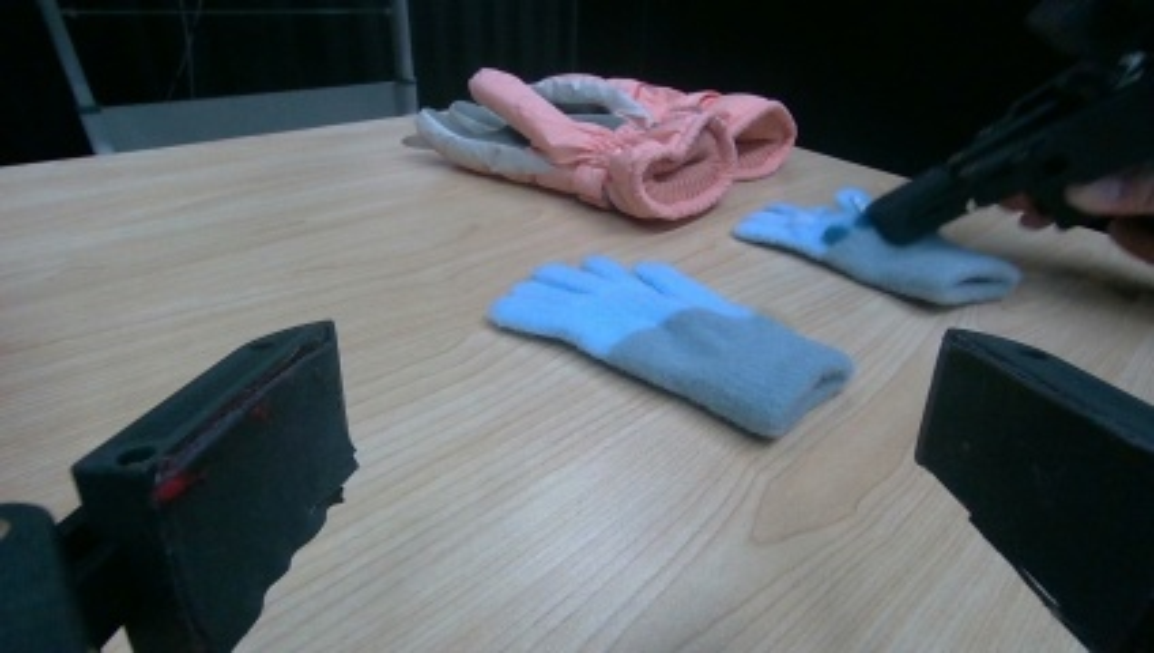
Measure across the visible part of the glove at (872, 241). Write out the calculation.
Actual size ≈ 12.6 cm
Edges: (772, 204), (1007, 291)
Size in pixels = √((1007 - 772)² + (291 - 204)²) = 251 px
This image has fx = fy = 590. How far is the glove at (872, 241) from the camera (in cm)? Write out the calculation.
Distance from the camera = focal length × actual size / size in pixels = 590 × 12.6 / 251 = 29.6 cm
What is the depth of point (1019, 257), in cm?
32.7
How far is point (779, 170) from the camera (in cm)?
44.3
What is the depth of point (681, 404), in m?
0.204
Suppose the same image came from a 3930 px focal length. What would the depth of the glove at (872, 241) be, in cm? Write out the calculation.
Distance from the camera = focal length × actual size / size in pixels = 3930 × 12.6 / 251 = 197.3 cm
